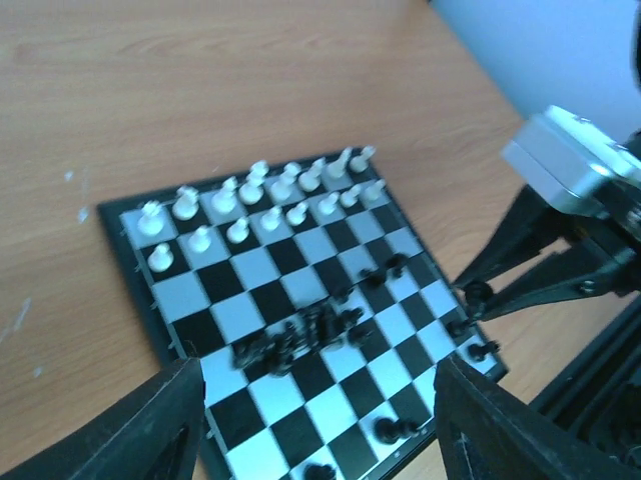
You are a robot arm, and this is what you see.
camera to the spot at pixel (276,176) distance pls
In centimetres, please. 37.8 centimetres
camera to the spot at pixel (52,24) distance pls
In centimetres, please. 38.2 centimetres
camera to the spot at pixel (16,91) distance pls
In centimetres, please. 33.4 centimetres
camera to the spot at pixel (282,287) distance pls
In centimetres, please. 32.4 centimetres
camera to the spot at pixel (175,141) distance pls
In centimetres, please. 37.2 centimetres
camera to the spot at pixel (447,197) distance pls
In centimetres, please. 48.9 centimetres
